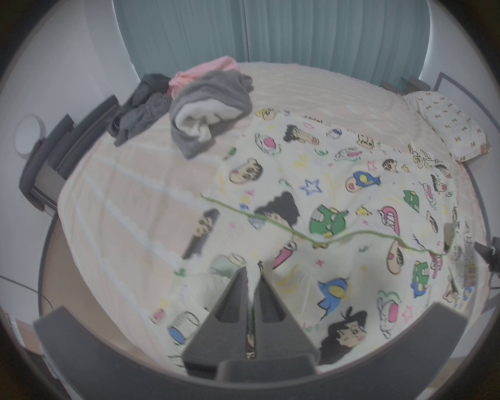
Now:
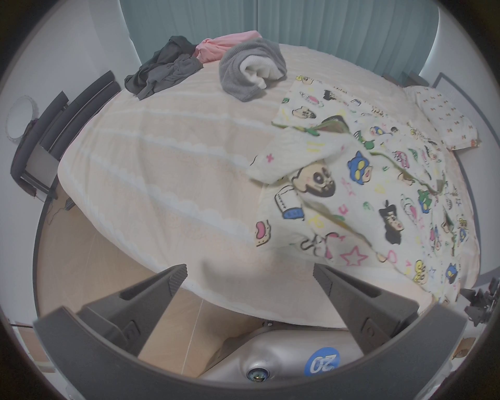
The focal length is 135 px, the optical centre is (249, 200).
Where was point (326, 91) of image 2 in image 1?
[290, 128]
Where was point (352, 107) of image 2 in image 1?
[324, 146]
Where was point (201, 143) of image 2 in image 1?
[136, 222]
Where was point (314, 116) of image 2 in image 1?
[259, 175]
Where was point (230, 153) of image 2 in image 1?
[152, 239]
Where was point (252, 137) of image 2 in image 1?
[176, 218]
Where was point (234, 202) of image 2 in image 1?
[148, 294]
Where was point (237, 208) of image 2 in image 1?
[149, 300]
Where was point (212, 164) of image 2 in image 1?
[137, 250]
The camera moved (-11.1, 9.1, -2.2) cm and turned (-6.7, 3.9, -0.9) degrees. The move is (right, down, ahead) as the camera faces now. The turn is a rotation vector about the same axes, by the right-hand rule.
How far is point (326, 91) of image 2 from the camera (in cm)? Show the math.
In image 1: (290, 128)
Lens distortion: too large to triangulate
Depth ≈ 23.1 cm
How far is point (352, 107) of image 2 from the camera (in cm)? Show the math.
In image 1: (324, 146)
Lens distortion: too large to triangulate
Depth ≈ 21.3 cm
